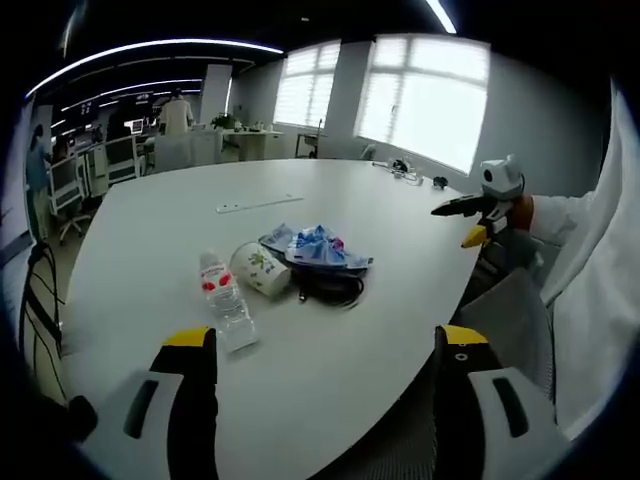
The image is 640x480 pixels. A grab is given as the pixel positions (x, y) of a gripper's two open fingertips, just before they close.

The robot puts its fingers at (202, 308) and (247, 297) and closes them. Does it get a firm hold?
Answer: Yes

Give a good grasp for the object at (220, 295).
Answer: [[197, 297], [239, 283]]

